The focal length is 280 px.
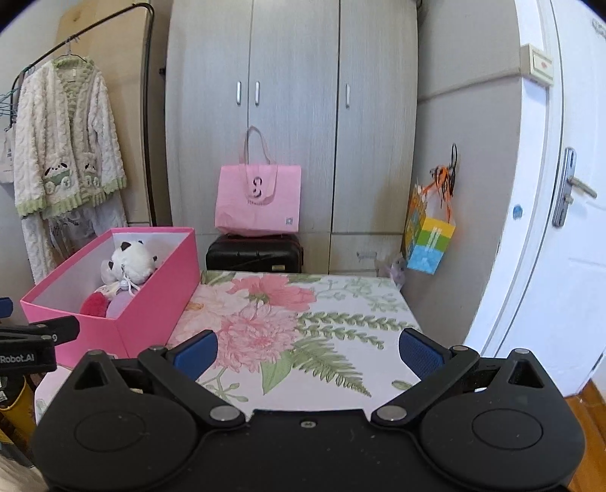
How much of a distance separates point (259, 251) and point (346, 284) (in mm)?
524

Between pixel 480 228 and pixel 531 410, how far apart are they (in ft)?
2.517

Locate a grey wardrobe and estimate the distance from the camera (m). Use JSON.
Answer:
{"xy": [295, 114], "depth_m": 0.986}

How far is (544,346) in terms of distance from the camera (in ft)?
2.329

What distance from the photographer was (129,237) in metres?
0.492

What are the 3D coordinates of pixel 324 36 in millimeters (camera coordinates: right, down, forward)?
(65, -926, 837)

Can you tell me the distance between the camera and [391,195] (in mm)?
1174

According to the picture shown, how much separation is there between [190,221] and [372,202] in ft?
2.597

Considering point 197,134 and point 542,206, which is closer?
point 542,206

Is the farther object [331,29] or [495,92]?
[331,29]

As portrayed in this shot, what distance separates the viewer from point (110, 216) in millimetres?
1100

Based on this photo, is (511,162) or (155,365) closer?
(155,365)

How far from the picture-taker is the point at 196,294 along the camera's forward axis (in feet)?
1.605

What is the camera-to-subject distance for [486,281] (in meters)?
0.640

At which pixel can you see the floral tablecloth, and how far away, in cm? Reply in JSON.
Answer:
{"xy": [322, 314], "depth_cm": 45.8}

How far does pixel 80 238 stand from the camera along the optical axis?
47.31 inches

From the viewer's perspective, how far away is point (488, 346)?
72.6 cm

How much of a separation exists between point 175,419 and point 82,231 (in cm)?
164.7

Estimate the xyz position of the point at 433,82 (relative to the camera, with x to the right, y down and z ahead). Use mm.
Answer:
(509, -761, 882)
